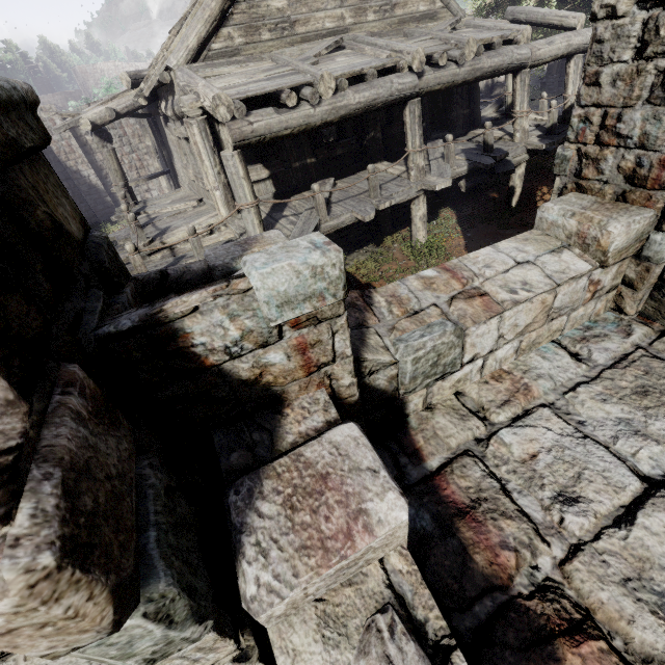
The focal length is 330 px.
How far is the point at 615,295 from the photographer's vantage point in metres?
3.80

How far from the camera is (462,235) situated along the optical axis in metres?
10.4

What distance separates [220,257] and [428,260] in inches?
313

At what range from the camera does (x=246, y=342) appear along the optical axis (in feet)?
5.52

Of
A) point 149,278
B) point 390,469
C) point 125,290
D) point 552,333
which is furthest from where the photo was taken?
point 552,333

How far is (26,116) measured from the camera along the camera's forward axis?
152 cm

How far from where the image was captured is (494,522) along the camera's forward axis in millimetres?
2461

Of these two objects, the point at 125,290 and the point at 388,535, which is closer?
the point at 388,535

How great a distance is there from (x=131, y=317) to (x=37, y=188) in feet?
2.17

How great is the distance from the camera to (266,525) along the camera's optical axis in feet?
4.95

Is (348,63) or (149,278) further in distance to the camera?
(348,63)

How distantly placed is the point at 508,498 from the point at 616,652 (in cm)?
90

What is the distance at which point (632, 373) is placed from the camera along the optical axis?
3236mm

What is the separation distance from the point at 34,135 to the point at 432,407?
11.1ft

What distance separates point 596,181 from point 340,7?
27.8 ft

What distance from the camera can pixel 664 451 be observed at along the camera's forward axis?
104 inches

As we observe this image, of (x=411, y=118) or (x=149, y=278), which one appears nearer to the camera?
(x=149, y=278)

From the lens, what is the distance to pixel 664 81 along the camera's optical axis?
2.79 m

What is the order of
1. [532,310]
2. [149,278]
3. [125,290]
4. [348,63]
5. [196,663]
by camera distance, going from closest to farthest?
[196,663], [125,290], [149,278], [532,310], [348,63]

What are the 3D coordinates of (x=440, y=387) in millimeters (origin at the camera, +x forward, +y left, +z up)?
(3229, -1044, -530)

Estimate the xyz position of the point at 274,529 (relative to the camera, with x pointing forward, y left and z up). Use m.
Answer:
(1.49, 0.26, -0.88)

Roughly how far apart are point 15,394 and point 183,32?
31.3 ft

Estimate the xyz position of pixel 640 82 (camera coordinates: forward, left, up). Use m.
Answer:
(2.92, -2.71, 2.20)
